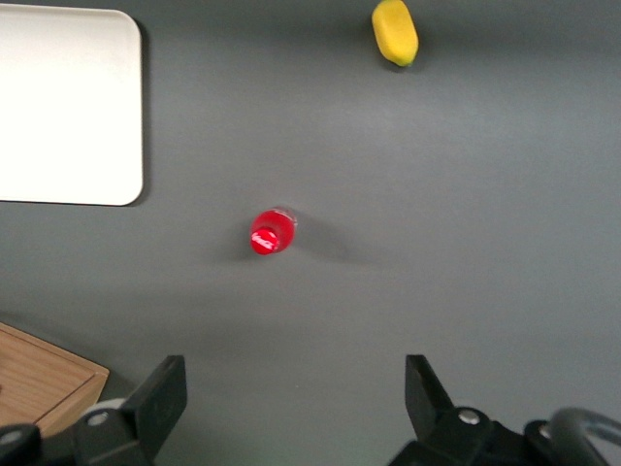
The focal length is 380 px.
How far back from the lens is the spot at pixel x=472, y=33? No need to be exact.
The distance between the lens and the spot at pixel x=472, y=33 is 526 mm.
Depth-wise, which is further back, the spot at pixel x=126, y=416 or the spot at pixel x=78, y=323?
Of the spot at pixel x=126, y=416 and the spot at pixel x=78, y=323, the one sitting further away is the spot at pixel x=78, y=323.
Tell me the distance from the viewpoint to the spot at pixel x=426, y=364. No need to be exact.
The camera sees the spot at pixel x=426, y=364 at a depth of 124 mm.
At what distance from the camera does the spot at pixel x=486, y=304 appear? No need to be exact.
Measured from the camera, the spot at pixel x=486, y=304 is 572 mm away.
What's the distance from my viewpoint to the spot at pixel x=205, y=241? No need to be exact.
From the viewpoint of this photo, the spot at pixel x=205, y=241 is 559 mm away.
